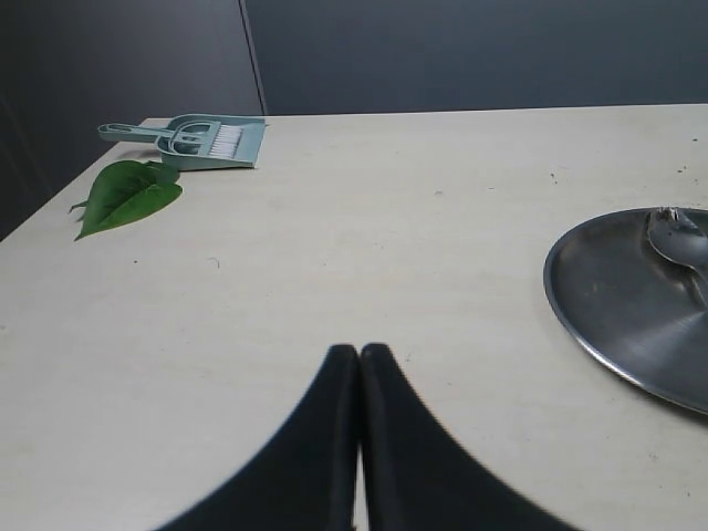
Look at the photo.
Operator: Not the pixel distance, the real one: how far is point <514, 478> from point <31, 342>? [centimeters] Tell me briefly.
Robot: They're about 33.4 centimeters apart.
Operator: How much more distant from the viewpoint is point <164, 99> than point <623, 174>? [centimeters] Tell me briefly.
Robot: About 59.7 centimeters.
Operator: Please tell me the depth of point <401, 155> as seen from the camera. [centimeters] Tell me briefly.
Robot: Around 58.1 centimeters.
Operator: Which sits closer to the camera, point <392, 391> or point <31, 342>, in this frame? Tell me briefly.
Robot: It's point <392, 391>.
Operator: What's the z-distance of point <514, 478> from the camera? [centimeters] Tell me briefly.
Robot: 27.9 centimeters.
Operator: please estimate depth for point <398, 266>
[centimeters] Tell me briefly.
Robot: Roughly 42.6 centimeters.
